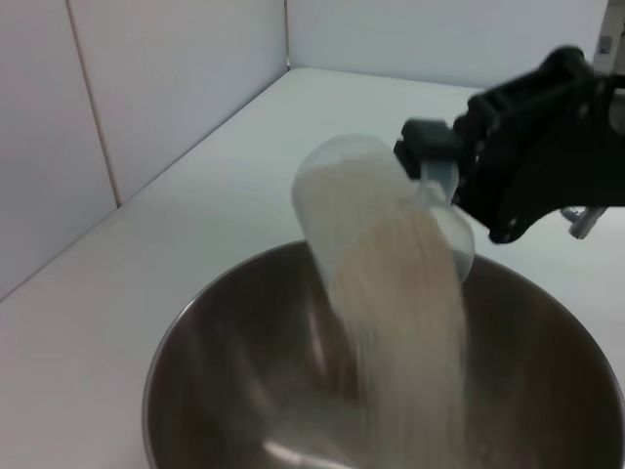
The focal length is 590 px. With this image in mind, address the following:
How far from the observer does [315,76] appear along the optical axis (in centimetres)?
82.6

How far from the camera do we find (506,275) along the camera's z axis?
1.162ft

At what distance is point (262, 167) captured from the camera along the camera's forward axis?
0.628 m

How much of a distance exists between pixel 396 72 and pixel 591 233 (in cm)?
38.6

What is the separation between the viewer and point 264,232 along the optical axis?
1.755 feet

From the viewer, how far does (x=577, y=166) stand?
0.960 ft

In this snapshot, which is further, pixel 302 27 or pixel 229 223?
pixel 302 27

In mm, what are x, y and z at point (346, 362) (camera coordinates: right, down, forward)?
(26, 82, 389)

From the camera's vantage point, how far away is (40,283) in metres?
0.486

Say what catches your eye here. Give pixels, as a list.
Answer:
- tilted cup (355, 191)
- falling rice (410, 321)

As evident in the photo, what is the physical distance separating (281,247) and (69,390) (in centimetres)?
17.3

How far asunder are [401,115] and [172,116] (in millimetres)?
272

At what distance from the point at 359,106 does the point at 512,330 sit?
448mm

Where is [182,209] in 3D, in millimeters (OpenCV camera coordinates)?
(-118, -26, 568)

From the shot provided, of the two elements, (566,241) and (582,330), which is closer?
(582,330)

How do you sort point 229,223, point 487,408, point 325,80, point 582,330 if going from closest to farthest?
point 582,330, point 487,408, point 229,223, point 325,80

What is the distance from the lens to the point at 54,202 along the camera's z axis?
0.498 meters

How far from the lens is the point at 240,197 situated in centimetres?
58.1
